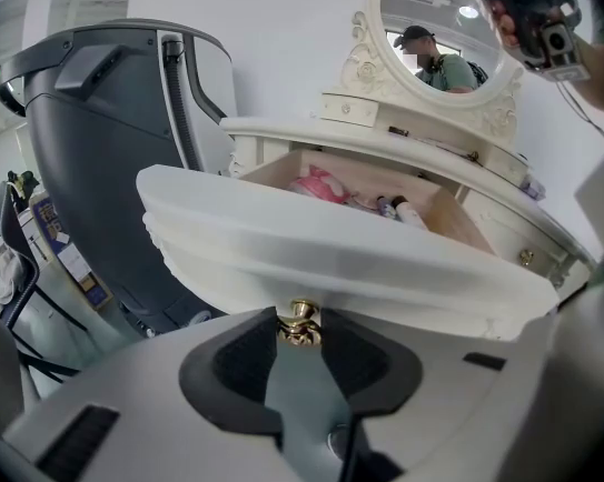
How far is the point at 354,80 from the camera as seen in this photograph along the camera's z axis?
0.42 m

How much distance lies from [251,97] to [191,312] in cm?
94.5

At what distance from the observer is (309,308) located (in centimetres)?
9.8

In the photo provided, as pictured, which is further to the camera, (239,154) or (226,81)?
(226,81)

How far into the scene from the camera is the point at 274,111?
1.999 feet

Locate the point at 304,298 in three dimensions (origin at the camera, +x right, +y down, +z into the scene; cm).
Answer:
(0.1, 3.4, 9.7)

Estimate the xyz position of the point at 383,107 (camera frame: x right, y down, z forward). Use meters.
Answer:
(0.253, -0.404, 0.396)

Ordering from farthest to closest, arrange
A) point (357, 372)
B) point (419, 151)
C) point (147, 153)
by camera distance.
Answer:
point (147, 153) > point (419, 151) > point (357, 372)

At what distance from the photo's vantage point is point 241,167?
1.155ft

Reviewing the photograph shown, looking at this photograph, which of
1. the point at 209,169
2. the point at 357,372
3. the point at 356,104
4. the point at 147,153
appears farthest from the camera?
the point at 209,169

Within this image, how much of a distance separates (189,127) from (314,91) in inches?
18.59

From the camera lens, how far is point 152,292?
390mm

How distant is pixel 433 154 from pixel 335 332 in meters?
0.28

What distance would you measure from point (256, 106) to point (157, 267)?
0.76m

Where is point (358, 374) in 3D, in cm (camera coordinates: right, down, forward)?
(2.7, 6.5, 6.8)

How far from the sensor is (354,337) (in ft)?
0.23

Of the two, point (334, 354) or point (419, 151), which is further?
point (419, 151)

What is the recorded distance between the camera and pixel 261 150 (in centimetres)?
33.2

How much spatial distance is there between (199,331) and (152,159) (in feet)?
1.48

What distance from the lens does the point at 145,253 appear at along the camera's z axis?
1.160 ft

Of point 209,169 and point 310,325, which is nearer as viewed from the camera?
point 310,325

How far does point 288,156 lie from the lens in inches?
11.56

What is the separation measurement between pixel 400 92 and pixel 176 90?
2.211 ft
